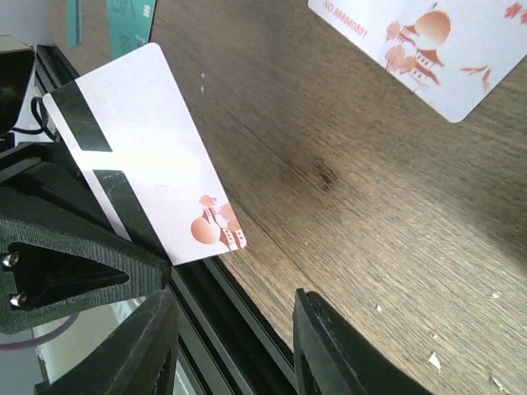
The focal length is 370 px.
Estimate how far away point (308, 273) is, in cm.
17.4
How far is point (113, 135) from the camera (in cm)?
14.3
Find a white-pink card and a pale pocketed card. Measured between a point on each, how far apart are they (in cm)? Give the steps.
White-pink card: pixel (445, 20), depth ≈ 12.0 cm
Pale pocketed card: pixel (122, 118), depth ≈ 14.0 cm
Difference in the image plane ≈ 11.5 cm
Depth difference = 14.0 − 12.0 = 2.0 cm
Straight-line distance = √(difference in the image plane² + depth difference²) = √(11.5² + 2.0²) = 11.7 cm
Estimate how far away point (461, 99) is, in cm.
11.8
